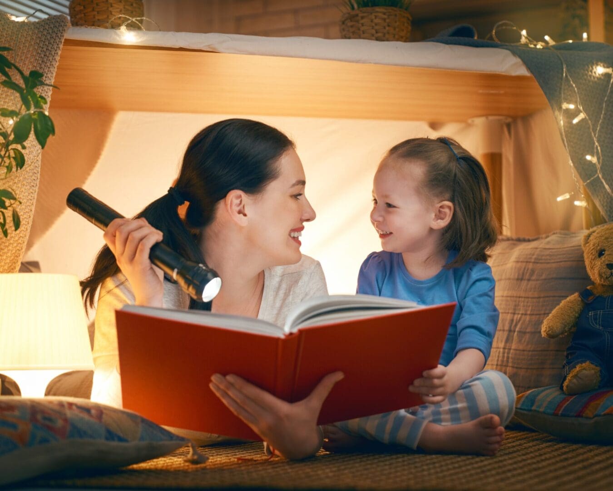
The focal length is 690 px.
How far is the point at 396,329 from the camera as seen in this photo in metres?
0.85

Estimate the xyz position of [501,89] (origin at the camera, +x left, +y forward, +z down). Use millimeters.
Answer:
(-504, 1767, -402)

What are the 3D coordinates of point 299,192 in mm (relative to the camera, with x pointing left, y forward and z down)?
(13, 1326, -102)

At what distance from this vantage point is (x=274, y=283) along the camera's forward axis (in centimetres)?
140

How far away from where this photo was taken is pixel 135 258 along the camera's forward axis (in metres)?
1.06

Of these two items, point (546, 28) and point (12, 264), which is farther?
point (546, 28)

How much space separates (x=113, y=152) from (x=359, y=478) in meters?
1.39

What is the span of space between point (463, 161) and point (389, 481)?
871 mm

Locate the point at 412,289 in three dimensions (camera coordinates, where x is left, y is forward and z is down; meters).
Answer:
(-0.22, 1.42, 0.09)

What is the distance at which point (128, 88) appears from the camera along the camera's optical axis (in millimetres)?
1737

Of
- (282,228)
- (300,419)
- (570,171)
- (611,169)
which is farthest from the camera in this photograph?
(570,171)

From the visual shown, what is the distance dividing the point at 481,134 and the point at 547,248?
562 mm

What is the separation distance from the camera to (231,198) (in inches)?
50.9

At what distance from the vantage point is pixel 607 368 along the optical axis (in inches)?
51.8

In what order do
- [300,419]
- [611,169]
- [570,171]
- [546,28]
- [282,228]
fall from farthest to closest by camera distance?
[546,28], [570,171], [611,169], [282,228], [300,419]

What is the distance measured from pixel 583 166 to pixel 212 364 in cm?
109

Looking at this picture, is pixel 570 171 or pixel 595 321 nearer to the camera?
pixel 595 321

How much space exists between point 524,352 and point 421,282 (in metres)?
0.31

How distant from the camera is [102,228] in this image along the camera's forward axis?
3.67 feet

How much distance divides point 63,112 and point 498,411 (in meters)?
1.39

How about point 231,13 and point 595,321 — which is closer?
point 595,321

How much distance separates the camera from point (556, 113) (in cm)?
158

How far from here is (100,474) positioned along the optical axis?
84 cm
